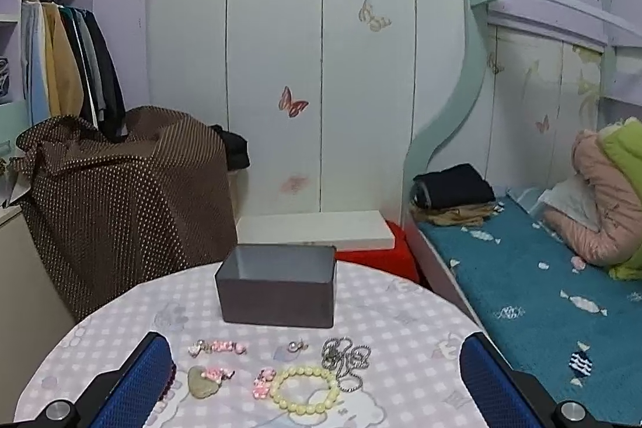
- need width of the grey box
(A) 14 cm
(B) 26 cm
(C) 84 cm
(D) 47 cm
- A
- Calculate the distance from the teal mattress at (508, 277) to the grey box at (271, 285).
(A) 89 cm
(B) 195 cm
(C) 132 cm
- A
- Which lies at a shorter distance from the camera: the grey box or the teal mattress?
(A) the grey box
(B) the teal mattress
- A
